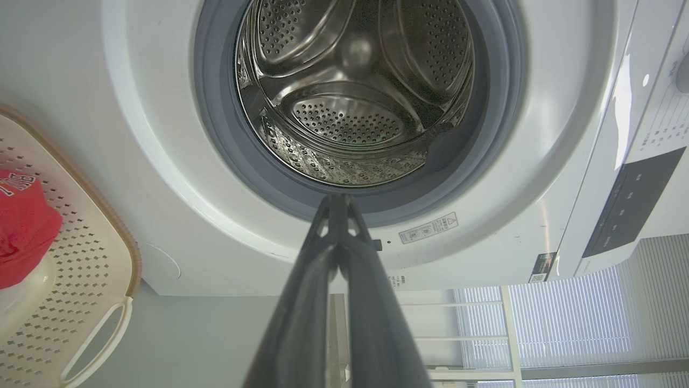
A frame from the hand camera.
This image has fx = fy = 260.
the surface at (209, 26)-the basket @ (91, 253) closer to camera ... surface at (209, 26)
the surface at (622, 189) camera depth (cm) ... 30
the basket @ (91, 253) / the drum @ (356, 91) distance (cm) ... 60
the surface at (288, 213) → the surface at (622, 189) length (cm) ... 43
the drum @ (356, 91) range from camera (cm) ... 67
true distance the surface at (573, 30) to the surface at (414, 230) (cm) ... 28
